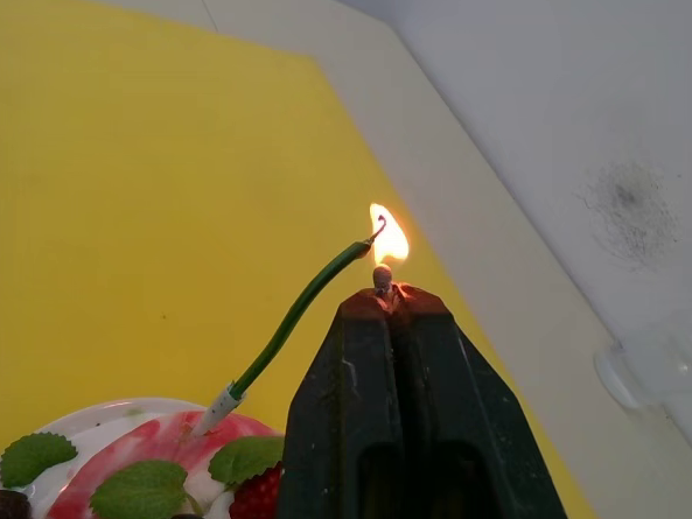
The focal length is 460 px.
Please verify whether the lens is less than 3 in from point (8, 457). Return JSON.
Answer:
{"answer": false}
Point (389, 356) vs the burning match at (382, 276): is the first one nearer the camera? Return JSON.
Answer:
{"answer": true}
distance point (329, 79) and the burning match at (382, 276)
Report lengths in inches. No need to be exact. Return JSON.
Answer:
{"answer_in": 18}
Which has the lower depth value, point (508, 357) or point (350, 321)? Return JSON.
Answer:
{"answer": "point (350, 321)"}
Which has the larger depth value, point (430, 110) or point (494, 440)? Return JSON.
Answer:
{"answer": "point (430, 110)"}
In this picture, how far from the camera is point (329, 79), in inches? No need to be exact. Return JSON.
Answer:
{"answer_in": 20}
